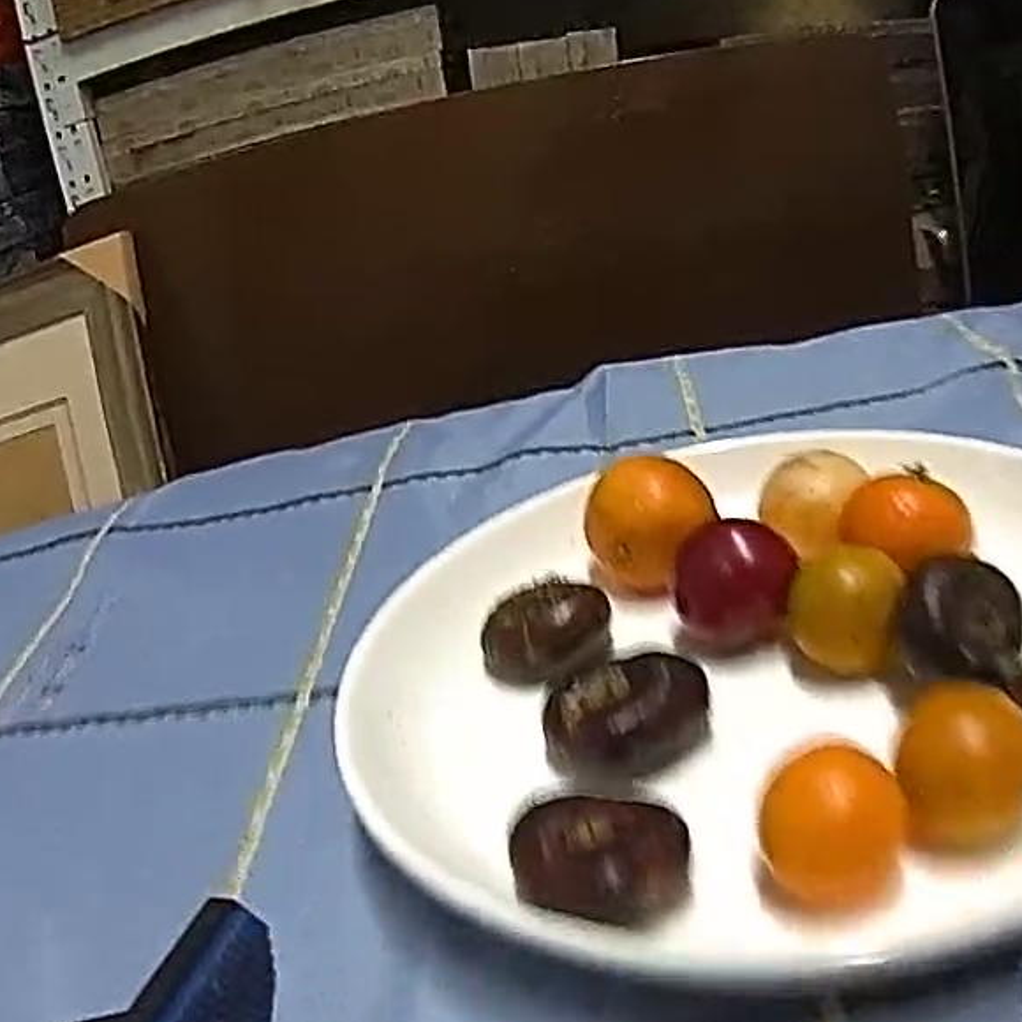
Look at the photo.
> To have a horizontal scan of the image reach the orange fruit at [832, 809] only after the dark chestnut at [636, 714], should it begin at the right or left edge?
left
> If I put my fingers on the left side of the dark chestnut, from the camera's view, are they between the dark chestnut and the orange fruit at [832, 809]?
no
